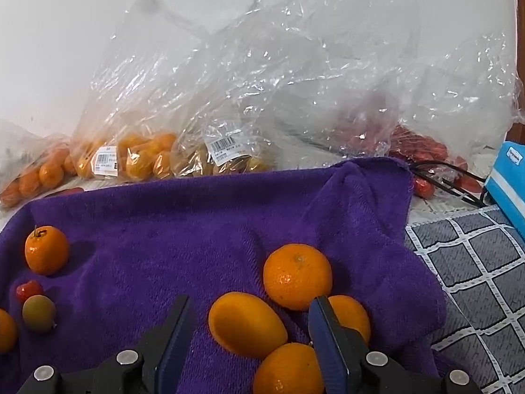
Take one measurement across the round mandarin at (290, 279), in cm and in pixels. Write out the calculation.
True span ~ 3.8 cm
Endpoints: (267, 295), (325, 257)
Span in the image = sqrt((325 - 267)**2 + (295 - 257)**2) = 69 px
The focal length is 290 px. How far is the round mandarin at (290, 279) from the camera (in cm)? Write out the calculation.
Distance from the camera = focal length * true span / span in the image = 290 * 3.8 / 69 = 16.0 cm
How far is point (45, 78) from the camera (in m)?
0.333
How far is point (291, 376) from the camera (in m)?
0.108
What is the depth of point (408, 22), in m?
0.150
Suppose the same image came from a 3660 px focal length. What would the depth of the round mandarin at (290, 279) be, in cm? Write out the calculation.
Distance from the camera = focal length * true span / span in the image = 3660 * 3.8 / 69 = 201.6 cm
